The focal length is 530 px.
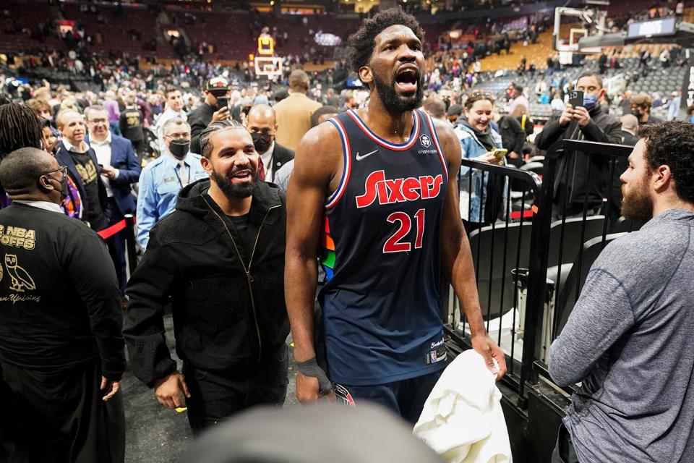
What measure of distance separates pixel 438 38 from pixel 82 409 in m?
43.4

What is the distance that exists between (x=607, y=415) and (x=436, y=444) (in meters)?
0.56

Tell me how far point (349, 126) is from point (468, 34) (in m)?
41.9

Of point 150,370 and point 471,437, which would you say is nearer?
point 471,437

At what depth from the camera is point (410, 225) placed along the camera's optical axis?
1.93 m

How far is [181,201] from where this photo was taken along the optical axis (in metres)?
2.25

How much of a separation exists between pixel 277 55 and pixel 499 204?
1561 inches

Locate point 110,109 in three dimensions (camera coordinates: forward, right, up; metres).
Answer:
(11.01, -4.95, 2.54)

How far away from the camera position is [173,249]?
6.97 feet

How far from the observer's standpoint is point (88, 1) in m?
36.3

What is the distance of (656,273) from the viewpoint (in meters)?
1.47

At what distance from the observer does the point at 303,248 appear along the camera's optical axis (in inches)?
76.5

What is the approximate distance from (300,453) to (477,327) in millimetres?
1613

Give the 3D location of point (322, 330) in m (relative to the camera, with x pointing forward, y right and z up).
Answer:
(2.05, -0.10, -0.38)

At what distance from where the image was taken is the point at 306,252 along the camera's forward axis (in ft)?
6.41

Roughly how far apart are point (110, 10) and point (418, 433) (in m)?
43.0

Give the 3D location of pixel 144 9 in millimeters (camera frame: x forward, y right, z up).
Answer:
(39250, -15049, 16503)

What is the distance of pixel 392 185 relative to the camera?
1883 mm

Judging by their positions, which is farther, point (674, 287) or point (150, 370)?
point (150, 370)

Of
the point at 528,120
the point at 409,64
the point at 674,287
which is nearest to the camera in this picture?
the point at 674,287

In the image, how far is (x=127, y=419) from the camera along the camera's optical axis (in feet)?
11.5

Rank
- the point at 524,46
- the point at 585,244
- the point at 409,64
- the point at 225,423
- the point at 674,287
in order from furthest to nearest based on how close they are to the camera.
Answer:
the point at 524,46
the point at 585,244
the point at 409,64
the point at 674,287
the point at 225,423

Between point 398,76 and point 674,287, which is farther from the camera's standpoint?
point 398,76
